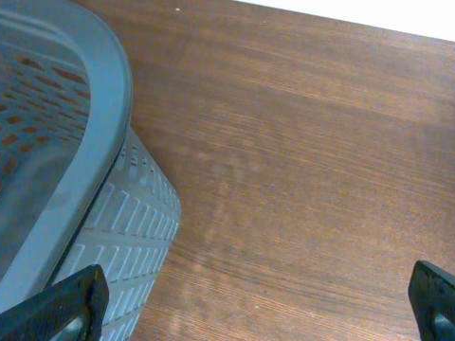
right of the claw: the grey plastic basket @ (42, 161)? No
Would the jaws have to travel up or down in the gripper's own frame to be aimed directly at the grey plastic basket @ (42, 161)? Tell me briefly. Shift down.
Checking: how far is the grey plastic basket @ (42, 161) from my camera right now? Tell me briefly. Roughly 0.408 m from the viewpoint.
